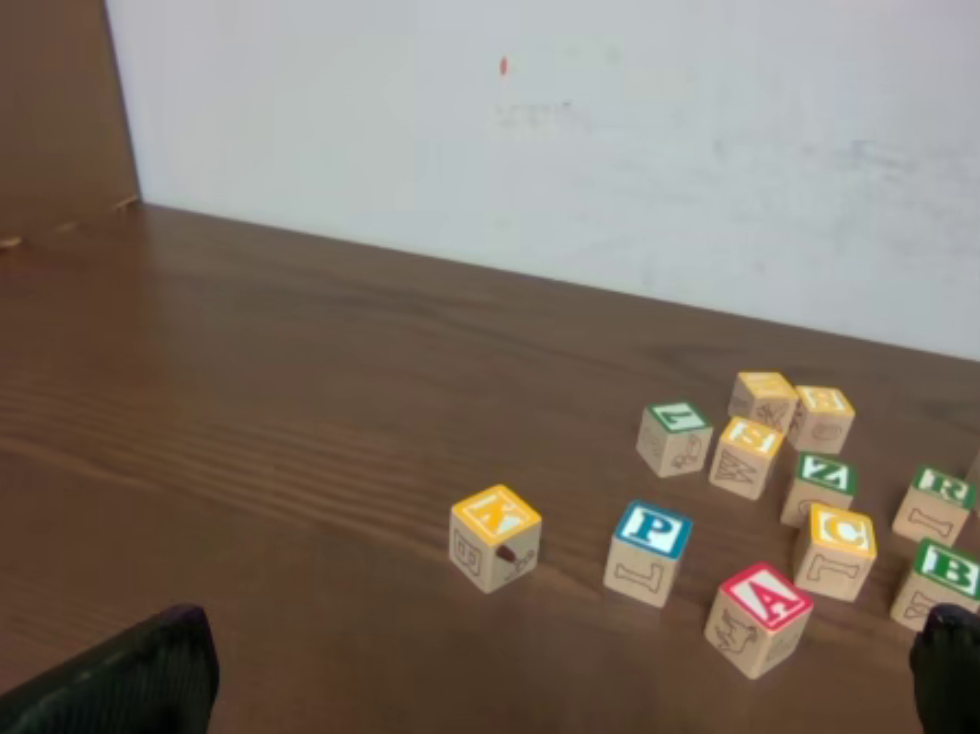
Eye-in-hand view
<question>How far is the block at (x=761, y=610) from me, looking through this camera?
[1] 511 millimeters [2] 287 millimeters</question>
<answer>2</answer>
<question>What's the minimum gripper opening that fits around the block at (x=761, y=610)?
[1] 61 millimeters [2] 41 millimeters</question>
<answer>2</answer>
